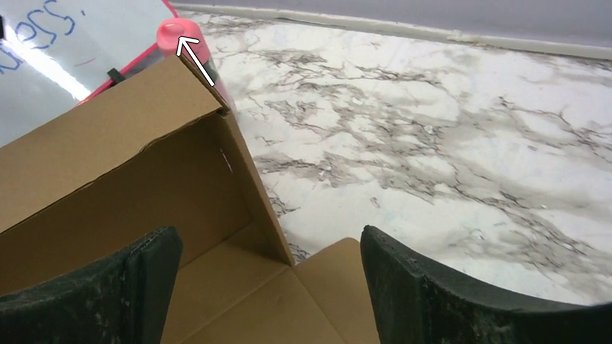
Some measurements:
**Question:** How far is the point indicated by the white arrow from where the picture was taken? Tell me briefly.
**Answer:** The point indicated by the white arrow lies at roughly 30.6 cm from the camera.

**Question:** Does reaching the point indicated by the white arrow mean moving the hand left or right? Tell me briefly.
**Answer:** The point indicated by the white arrow lies to the gripper's left.

